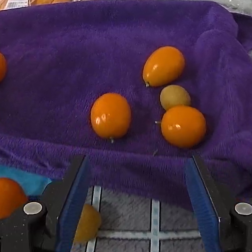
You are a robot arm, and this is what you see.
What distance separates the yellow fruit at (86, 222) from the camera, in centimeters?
approximately 14.0 cm
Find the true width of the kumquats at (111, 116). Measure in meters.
approximately 0.031 m
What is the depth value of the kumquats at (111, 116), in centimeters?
approximately 18.2 cm
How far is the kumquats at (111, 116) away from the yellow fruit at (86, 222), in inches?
approximately 3.1 in
